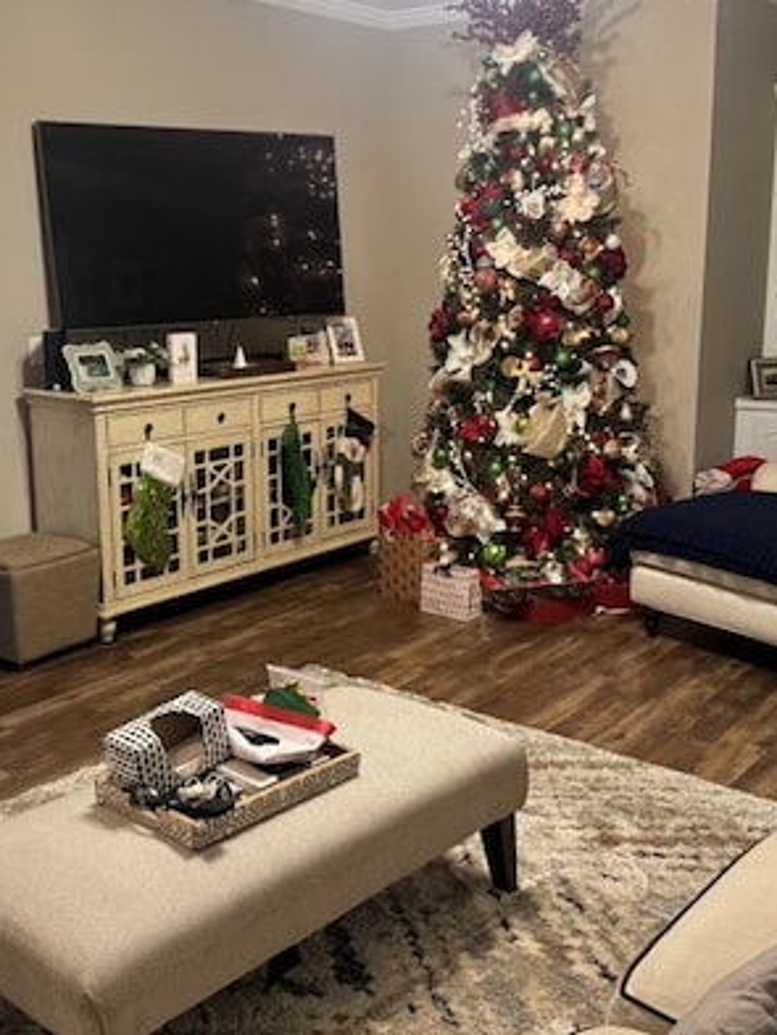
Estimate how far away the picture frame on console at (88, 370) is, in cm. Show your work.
Edges: (66, 366), (121, 366)
Physical span ~ 21.9 cm
Span in the image = 121 - 66 = 55 px
Focal length ~ 1200 px
Depth = focal length * physical span / span in the image = 1200 * 21.9 / 55 = 477.8 cm
